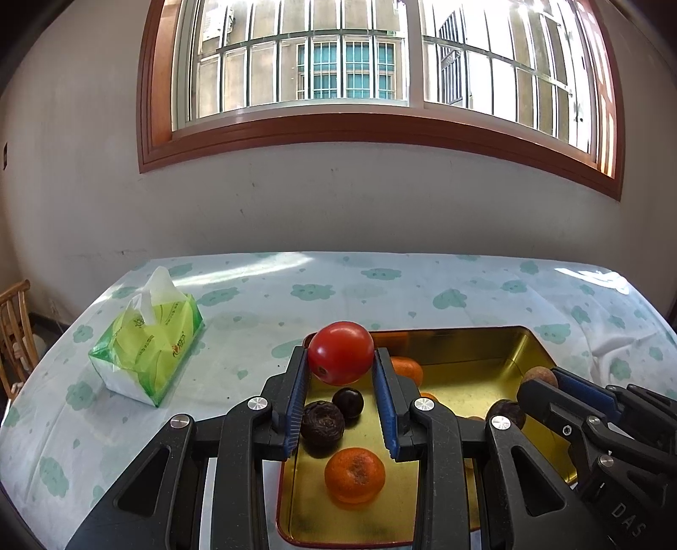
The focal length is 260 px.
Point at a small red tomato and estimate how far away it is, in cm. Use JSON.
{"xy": [342, 350], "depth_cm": 10.6}
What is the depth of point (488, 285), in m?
0.401
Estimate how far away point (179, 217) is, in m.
0.606
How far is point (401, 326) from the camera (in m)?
0.316
